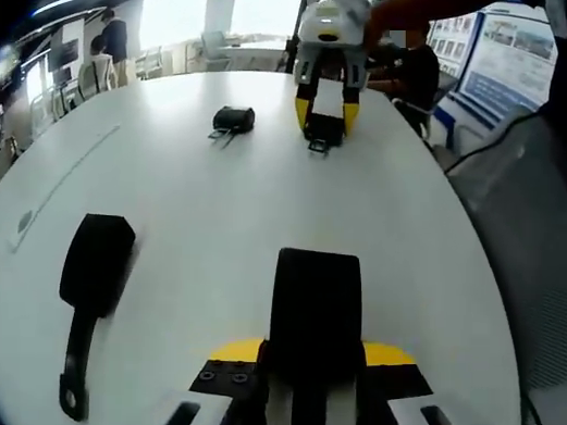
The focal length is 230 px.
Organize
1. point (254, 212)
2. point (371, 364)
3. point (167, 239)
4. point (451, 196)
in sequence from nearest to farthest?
point (371, 364) < point (167, 239) < point (254, 212) < point (451, 196)

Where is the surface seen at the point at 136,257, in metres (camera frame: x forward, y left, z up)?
(0.155, 0.119, -0.032)

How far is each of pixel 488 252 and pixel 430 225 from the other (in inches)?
3.60

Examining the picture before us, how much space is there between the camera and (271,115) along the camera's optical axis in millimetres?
352

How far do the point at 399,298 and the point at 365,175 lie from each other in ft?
0.49

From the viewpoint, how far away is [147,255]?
157 mm

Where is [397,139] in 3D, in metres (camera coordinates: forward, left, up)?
(0.342, -0.189, 0.128)

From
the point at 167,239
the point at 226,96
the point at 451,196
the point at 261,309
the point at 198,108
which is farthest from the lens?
the point at 226,96

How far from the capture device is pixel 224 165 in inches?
9.56

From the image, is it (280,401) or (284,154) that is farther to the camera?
(284,154)

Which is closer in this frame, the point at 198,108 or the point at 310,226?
the point at 310,226

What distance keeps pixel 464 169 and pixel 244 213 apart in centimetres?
30.6

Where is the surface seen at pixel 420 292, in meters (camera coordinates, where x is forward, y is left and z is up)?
(0.147, -0.105, -0.061)

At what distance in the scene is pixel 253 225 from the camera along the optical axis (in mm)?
186

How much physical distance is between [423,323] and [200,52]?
4550 millimetres

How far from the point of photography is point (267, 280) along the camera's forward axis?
151mm

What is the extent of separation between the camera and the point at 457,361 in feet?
0.34

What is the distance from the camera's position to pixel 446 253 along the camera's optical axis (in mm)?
176

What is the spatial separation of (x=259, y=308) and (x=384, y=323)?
0.278ft

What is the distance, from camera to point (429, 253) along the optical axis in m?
0.17

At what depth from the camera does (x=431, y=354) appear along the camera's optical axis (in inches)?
4.38

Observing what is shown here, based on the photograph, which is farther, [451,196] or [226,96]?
[226,96]

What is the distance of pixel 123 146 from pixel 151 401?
33.2 cm
